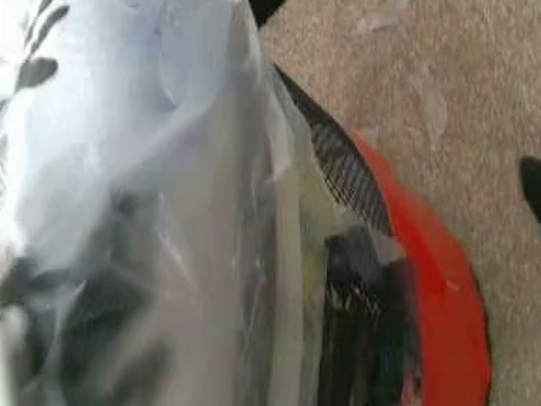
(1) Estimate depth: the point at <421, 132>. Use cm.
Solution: It's 36.1 cm away.
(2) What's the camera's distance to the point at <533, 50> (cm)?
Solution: That's 31.4 cm.
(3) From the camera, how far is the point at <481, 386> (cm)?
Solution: It's roughly 29.1 cm from the lens.
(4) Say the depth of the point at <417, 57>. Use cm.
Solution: The point at <417, 57> sits about 37.1 cm away.
